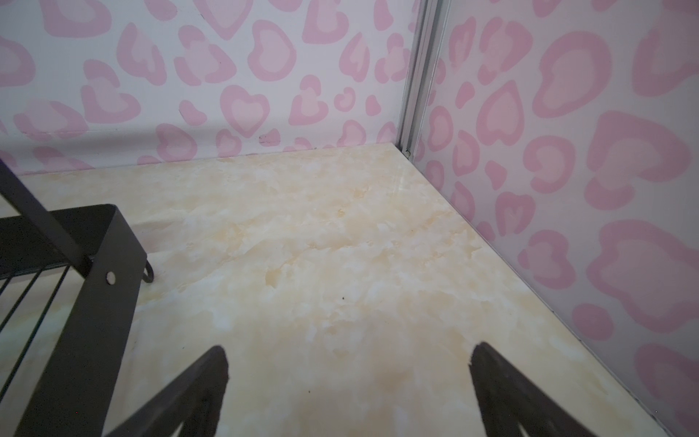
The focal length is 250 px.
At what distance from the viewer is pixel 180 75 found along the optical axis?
34.7 cm

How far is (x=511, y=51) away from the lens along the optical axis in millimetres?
294

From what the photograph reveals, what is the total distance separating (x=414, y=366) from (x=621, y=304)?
213 mm

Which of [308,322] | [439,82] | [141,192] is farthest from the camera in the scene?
[439,82]

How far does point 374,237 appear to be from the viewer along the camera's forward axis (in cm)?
28.2

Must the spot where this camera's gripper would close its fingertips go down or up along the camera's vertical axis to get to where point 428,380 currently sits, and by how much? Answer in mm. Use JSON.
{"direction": "down", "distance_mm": 59}

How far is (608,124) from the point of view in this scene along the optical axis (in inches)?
8.72

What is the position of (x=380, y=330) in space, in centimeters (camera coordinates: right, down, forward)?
(2.7, 8.6, 20.2)

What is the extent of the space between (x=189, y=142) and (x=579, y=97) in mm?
513

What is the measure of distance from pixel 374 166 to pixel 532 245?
0.237 m

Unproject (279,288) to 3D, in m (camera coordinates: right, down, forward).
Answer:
(-0.063, 0.059, 0.226)

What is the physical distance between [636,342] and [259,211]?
39.7 centimetres

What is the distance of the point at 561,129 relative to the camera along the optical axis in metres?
0.256

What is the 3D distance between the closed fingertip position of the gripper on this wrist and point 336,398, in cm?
9.6

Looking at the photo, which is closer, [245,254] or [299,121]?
[245,254]

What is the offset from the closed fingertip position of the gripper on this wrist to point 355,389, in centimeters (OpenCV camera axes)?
(0.6, 6.1, 7.6)

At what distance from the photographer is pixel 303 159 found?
1.324 ft

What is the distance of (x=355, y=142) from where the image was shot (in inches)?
19.24

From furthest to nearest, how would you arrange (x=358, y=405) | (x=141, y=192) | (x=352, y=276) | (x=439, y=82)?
(x=439, y=82) → (x=141, y=192) → (x=352, y=276) → (x=358, y=405)

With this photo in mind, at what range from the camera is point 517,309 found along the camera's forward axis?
8.84 inches

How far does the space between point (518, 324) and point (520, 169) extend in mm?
183

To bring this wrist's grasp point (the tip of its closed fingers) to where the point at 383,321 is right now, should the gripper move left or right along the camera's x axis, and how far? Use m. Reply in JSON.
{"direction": "right", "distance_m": 0.032}

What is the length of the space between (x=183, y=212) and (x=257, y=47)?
243 mm

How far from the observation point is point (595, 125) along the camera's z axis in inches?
9.05

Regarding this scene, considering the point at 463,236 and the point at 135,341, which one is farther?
the point at 463,236

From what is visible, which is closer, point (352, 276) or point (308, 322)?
point (308, 322)

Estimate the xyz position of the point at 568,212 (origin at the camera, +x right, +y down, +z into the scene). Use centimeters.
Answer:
(23.7, -0.7, 26.1)
